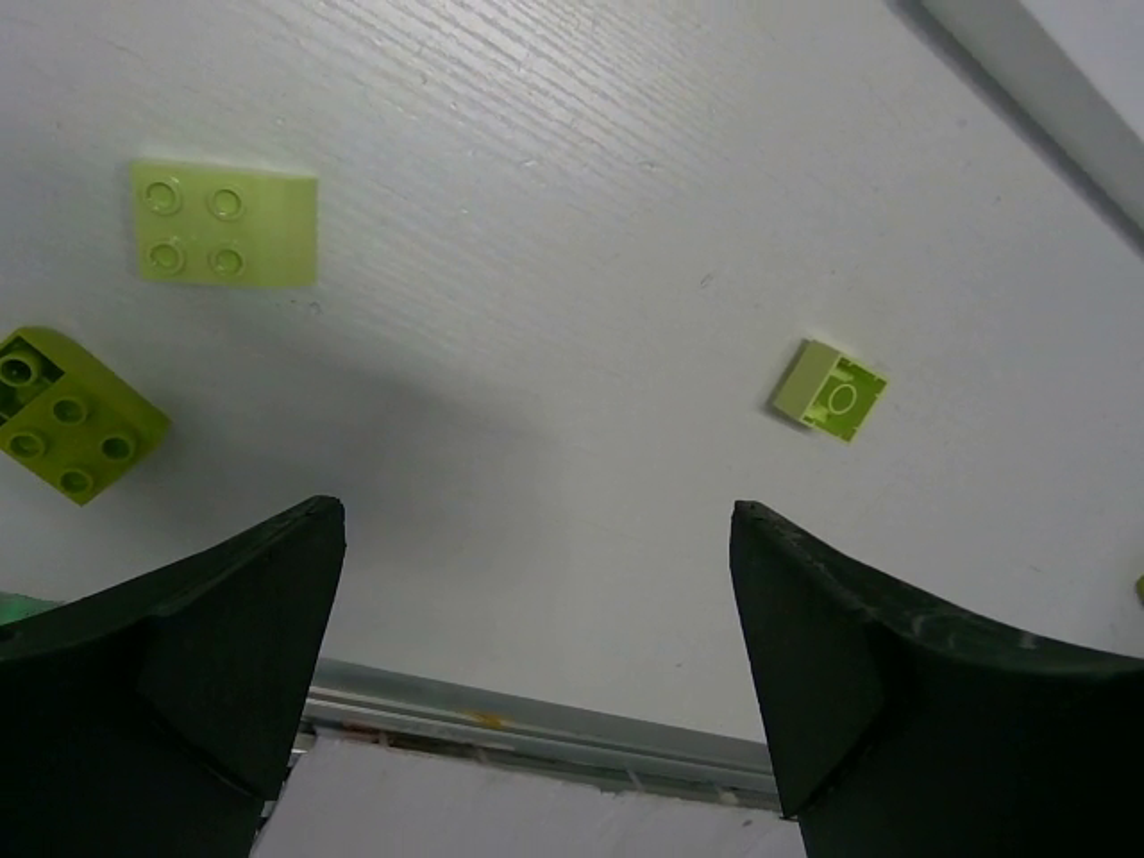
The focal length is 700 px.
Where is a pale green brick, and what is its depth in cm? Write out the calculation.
Location: (224, 222)
Opposite edges: (223, 165), (223, 285)
Apparent span = 285 - 165 = 120 px
Actual span ≈ 3.2 cm
Depth = focal length * actual span / apparent span = 700 * 3.2 / 120 = 18.7 cm
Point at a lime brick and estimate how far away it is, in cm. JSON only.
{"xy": [72, 415], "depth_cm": 20.2}
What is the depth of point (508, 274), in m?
0.244
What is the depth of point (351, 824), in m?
0.319
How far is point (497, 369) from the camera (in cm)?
25.7
